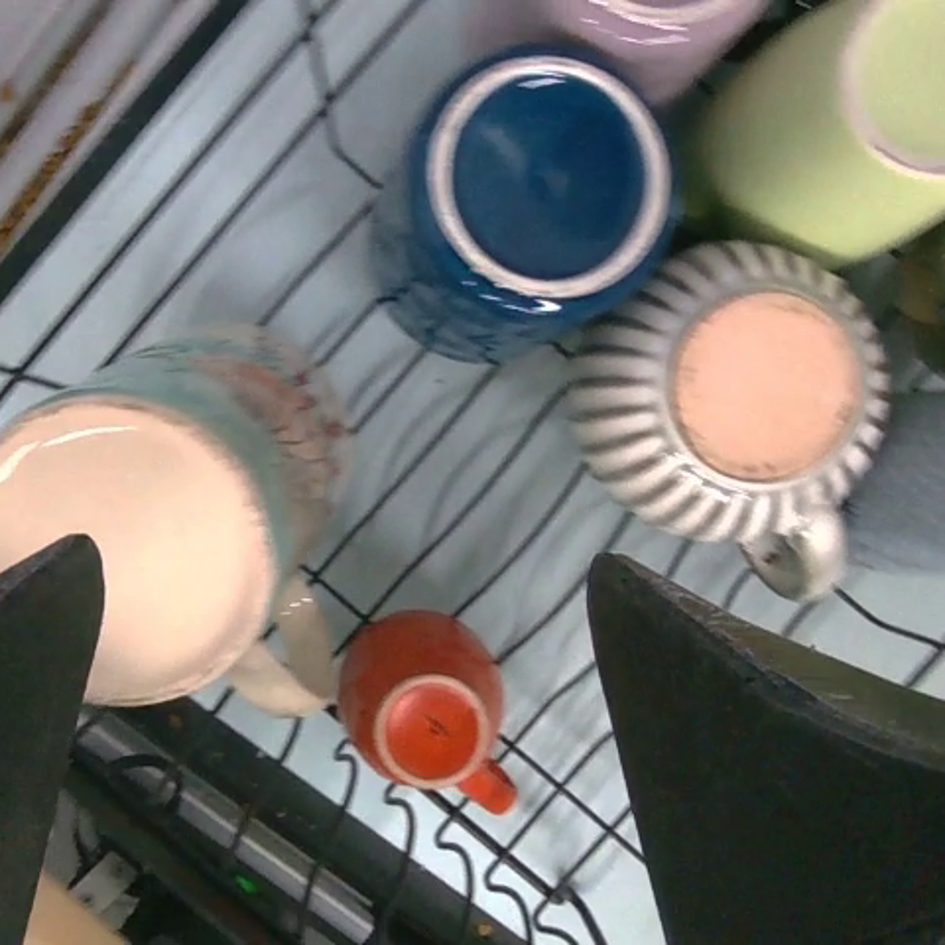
Operator: If a cloth is pulled across the picture starting from the left edge, which gets covered first: the green cup at (886, 107) or the small orange-red cup at (422, 703)?
Robot: The small orange-red cup.
Operator: Tap the green cup at (886, 107) on its right side, camera view. Does the green cup at (886, 107) end up closer or farther, relative to the small orange-red cup at (422, 703)?
Robot: Closer.
